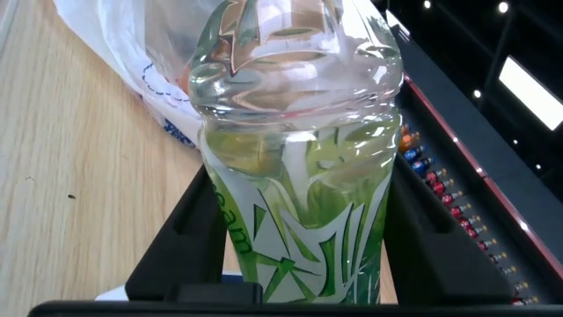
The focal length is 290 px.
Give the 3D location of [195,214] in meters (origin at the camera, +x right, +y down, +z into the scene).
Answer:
(-0.026, 0.017, 0.086)

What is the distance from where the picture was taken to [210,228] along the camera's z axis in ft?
0.268

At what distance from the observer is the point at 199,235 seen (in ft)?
0.257

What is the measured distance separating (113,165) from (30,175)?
6.2cm

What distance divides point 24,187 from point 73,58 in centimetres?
13.9

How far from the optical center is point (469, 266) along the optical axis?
0.223ft

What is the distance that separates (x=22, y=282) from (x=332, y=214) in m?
0.168

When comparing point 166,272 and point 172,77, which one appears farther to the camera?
point 172,77

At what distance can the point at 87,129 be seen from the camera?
8.93 inches

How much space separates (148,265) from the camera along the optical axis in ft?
0.227

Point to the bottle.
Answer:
(299,166)

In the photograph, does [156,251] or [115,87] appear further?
[115,87]

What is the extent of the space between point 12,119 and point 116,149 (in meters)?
0.072

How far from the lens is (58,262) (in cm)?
16.3

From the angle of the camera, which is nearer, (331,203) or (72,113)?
(331,203)

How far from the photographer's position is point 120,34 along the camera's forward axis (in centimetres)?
30.0

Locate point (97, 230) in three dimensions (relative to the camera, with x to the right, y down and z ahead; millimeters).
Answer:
(-126, 49, 193)

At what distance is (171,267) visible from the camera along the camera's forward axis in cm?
6.9
